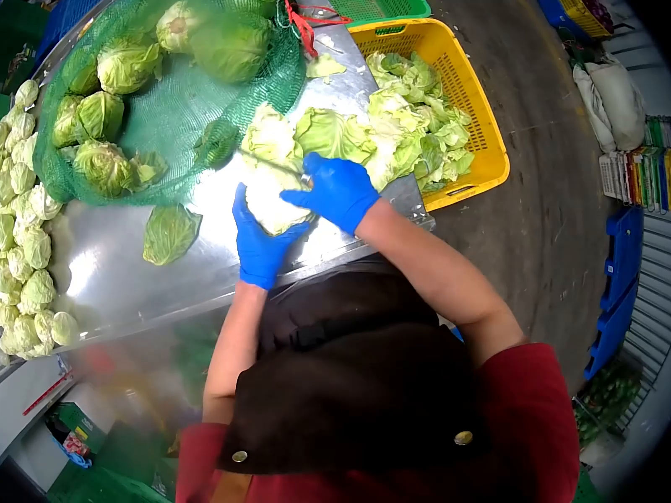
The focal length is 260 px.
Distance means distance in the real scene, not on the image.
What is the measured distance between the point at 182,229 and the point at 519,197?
1.728 metres

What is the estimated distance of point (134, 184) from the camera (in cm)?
41.3

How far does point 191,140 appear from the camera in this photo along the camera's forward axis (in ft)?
1.415

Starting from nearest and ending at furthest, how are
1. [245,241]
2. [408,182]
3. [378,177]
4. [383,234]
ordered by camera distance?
[383,234] < [245,241] < [378,177] < [408,182]

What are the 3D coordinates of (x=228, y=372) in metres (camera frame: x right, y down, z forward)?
(-0.151, 0.176, 0.320)

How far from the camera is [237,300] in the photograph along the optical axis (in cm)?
37.4

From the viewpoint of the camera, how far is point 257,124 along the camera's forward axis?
0.386 meters

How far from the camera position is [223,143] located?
1.332 feet

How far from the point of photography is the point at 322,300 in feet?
1.255

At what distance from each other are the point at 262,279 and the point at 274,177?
0.150 meters

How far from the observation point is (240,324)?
1.159 feet

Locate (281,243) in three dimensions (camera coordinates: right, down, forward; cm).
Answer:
(-7.9, -1.2, 37.3)

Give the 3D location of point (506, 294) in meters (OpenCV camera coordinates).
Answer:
(1.235, 0.313, 1.541)

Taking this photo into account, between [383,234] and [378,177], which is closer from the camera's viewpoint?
[383,234]

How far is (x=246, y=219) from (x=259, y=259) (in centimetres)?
6.3

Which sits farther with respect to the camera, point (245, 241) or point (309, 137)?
point (309, 137)

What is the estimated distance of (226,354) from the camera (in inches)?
13.22

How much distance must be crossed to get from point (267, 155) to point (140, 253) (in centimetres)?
37.8

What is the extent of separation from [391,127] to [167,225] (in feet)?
1.482

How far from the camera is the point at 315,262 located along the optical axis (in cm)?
48.5

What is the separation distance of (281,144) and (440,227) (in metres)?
1.147

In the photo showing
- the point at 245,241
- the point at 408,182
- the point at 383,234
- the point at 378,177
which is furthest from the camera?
the point at 408,182
